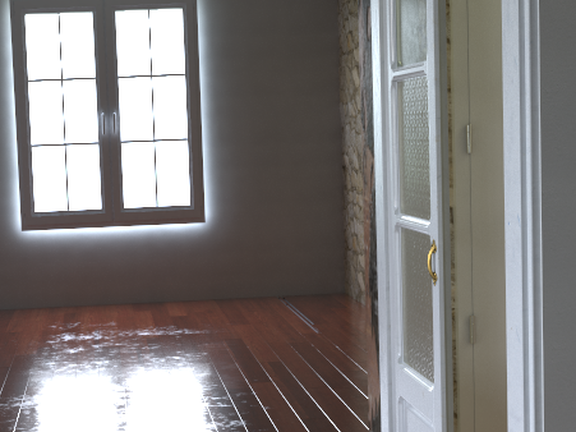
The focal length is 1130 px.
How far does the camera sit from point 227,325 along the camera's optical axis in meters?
8.53

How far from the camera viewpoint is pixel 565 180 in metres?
2.40

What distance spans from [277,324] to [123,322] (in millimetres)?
1223

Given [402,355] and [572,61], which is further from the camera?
[402,355]

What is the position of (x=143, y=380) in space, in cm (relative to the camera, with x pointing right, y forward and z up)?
(-86, 667, -98)

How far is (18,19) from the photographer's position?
9.32m

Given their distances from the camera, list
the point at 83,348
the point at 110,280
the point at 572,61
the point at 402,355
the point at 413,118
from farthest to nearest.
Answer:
the point at 110,280
the point at 83,348
the point at 402,355
the point at 413,118
the point at 572,61

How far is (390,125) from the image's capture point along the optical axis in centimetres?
346

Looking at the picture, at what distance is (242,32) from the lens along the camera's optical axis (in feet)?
32.1

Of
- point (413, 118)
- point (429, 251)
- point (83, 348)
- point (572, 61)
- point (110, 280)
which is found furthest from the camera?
point (110, 280)

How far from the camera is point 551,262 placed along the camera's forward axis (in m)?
2.41

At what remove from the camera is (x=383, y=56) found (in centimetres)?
351

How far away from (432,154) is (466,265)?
0.74 m

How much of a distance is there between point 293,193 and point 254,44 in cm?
133

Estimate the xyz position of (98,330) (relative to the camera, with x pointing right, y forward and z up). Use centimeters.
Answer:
(-142, 843, -86)

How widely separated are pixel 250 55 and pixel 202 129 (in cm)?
76

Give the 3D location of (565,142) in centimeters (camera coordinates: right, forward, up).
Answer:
(56, 240, 15)

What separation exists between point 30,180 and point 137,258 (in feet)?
3.77

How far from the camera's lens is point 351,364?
701 centimetres

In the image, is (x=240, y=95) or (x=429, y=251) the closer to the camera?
(x=429, y=251)

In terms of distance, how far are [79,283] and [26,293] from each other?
1.56 feet

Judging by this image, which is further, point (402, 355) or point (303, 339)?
point (303, 339)

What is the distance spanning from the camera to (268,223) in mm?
9928
